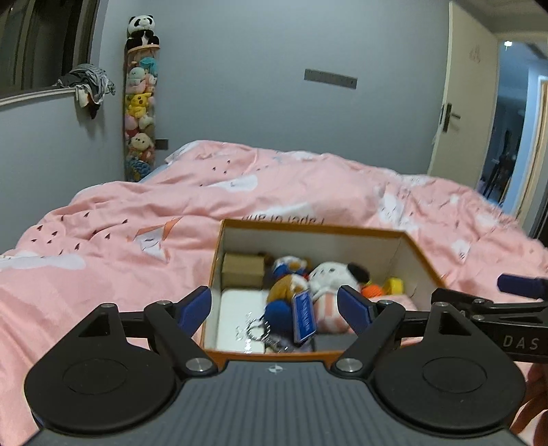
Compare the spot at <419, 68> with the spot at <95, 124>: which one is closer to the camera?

The spot at <95, 124>.

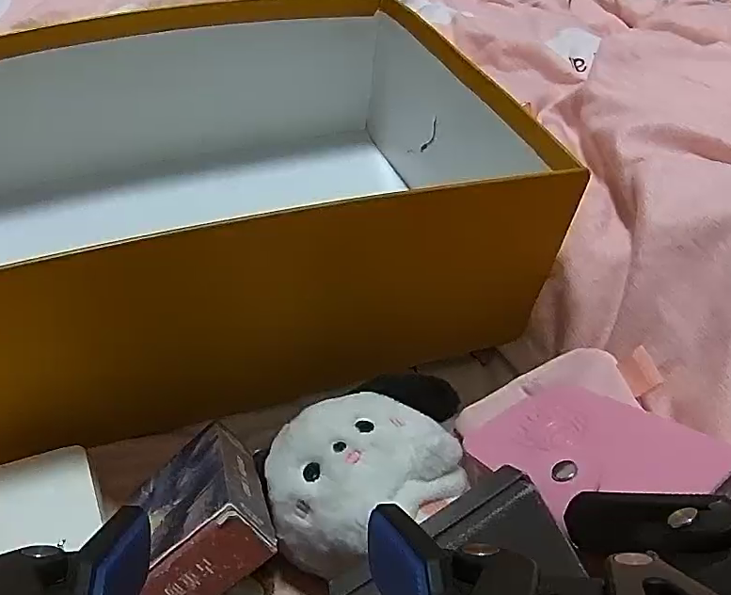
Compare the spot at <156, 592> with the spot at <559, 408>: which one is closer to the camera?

The spot at <156, 592>.

